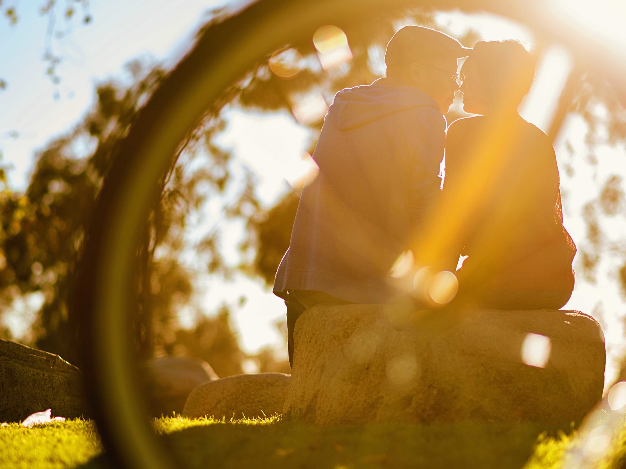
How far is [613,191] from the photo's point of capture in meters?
10.3

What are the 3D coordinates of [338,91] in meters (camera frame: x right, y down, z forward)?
(0.18, -0.98, 4.31)

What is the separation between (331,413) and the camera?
12.0 feet

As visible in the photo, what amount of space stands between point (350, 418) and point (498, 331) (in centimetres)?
99

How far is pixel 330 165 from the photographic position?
4.00 m

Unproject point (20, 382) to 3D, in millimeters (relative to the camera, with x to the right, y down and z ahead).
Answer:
(-2911, 1480, 6104)

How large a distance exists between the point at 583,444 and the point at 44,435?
125 inches

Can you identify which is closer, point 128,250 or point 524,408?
point 128,250

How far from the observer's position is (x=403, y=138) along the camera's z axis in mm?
3819

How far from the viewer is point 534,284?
13.1 ft

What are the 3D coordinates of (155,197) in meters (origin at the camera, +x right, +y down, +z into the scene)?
(-0.46, -0.11, 1.83)

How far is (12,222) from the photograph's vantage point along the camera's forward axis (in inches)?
671

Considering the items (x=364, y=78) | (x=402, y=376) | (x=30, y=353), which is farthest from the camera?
(x=364, y=78)

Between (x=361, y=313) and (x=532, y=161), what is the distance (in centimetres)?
134

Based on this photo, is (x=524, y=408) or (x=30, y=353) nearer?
(x=524, y=408)

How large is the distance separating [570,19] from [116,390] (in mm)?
1620

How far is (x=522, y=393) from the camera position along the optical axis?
3568 mm

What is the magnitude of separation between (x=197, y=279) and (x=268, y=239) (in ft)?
7.96

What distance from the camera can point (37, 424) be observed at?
4787mm

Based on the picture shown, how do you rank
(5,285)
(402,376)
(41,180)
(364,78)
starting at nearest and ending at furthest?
1. (402,376)
2. (364,78)
3. (41,180)
4. (5,285)

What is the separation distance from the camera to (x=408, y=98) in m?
3.90

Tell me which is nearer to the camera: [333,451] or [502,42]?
[333,451]

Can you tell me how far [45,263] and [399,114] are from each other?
21937mm
